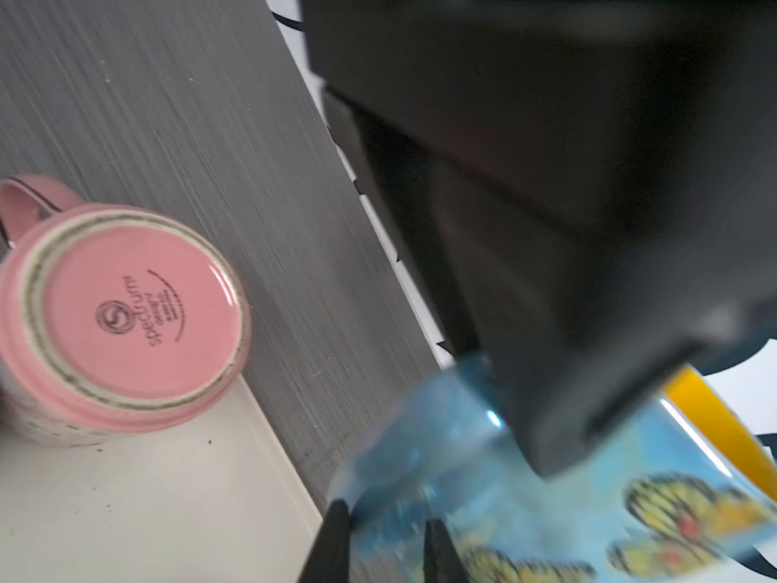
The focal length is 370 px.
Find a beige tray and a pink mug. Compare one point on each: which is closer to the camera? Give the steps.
Beige tray: at (140, 543), depth ≈ 21.5 cm
Pink mug: at (119, 329), depth ≈ 13.9 cm
Comparison: 13.9 < 21.5
Closer: pink mug
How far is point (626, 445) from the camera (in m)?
0.086
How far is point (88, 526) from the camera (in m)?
0.201
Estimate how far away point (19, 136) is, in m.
0.229
